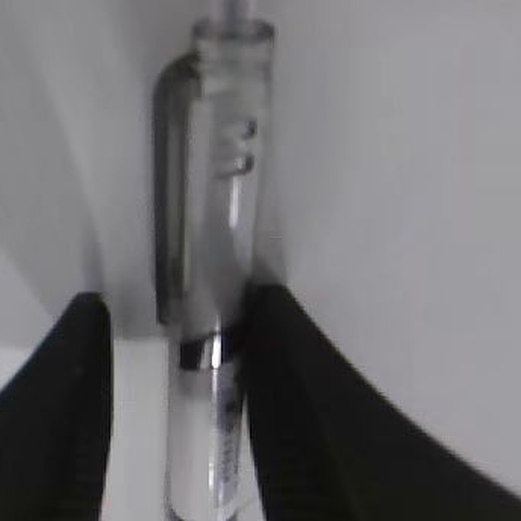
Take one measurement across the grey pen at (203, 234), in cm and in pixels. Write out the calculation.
Actual size ≈ 1.4 cm
Edges: (155, 232), (254, 238)
Size in pixels = √((254 - 155)² + (238 - 232)²) = 99 px
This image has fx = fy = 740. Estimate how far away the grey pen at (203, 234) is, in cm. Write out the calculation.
Distance = focal length · actual size / size in pixels = 740 · 1.4 / 99 = 10.5 cm
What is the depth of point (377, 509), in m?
0.064
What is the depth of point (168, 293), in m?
0.109
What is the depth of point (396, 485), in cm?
6.9
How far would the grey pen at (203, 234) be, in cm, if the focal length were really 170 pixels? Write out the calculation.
Distance = focal length · actual size / size in pixels = 170 · 1.4 / 99 = 2.4 cm
